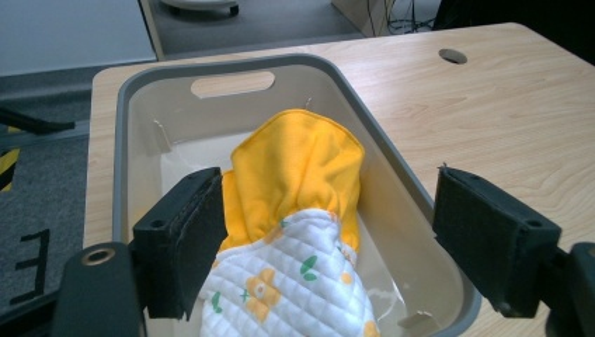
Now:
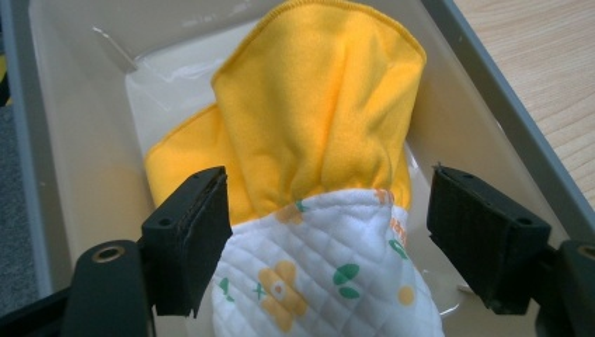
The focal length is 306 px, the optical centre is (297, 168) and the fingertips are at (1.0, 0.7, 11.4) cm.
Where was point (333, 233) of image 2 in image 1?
[302, 238]
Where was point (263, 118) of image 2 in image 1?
[262, 176]
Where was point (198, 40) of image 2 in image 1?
[216, 138]
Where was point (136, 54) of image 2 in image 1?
[173, 141]
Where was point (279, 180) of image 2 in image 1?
[269, 214]
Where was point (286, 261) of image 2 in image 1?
[268, 269]
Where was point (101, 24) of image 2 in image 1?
[160, 118]
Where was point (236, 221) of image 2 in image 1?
[234, 244]
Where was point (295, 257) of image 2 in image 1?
[274, 264]
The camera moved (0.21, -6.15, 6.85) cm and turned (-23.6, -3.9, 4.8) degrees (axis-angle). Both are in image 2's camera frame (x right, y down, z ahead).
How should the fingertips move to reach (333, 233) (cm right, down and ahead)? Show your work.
In image 1: (302, 238)
Lens distortion: small
Corrected for the turn = (302, 238) rotated by (23.6, 3.9, -4.8) degrees = (324, 109)
Shift in y = 109 − 233 = -124 px
Pixels from centre = 109 − 168 = -59 px
Depth = (focal length × move down − pixels from centre × move ahead) ÷ shift = (306 × (-6.15) − (-59) × 6.85) ÷ (-124) = (-1881.9 − (-404.15)) ÷ (-124) = -1477.75 ÷ (-124) = 11.9 cm
Right of the camera = (x − centre x) × depth ÷ focal length = (333 − 297) × 11.9 ÷ 306 = 1.4 cm
Down from the camera = (y − centre y) × depth ÷ focal length = (233 − 168) × 11.9 ÷ 306 = 2.5 cm
Offset = (right, down, depth) − fingertips = (1.4, 2.5, 11.9) − (1.0, 0.7, 11.4) = (0.4, 1.8, 0.5) cm
Between the fingers? no
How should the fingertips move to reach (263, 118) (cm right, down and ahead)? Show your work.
In image 1: (262, 176)
Lens distortion: small
Corrected for the turn = (262, 176) rotated by (23.6, 3.9, -4.8) degrees = (277, 47)
Shift in y = 47 − 118 = -71 px
Pixels from centre = 47 − 168 = -121 px
Depth = (focal length × move down − pixels from centre × move ahead) ÷ shift = (306 × (-6.15) − (-121) × 6.85) ÷ (-71) = (-1881.9 − (-828.85)) ÷ (-71) = -1053.05 ÷ (-71) = 14.8 cm
Right of the camera = (x − centre x) × depth ÷ focal length = (263 − 297) × 14.8 ÷ 306 = -1.6 cm
Down from the camera = (y − centre y) × depth ÷ focal length = (118 − 168) × 14.8 ÷ 306 = -2.4 cm
Offset = (right, down, depth) − fingertips = (-1.6, -2.4, 14.8) − (1.0, 0.7, 11.4) = (-2.6, -3.1, 3.4) cm
Between the fingers? no
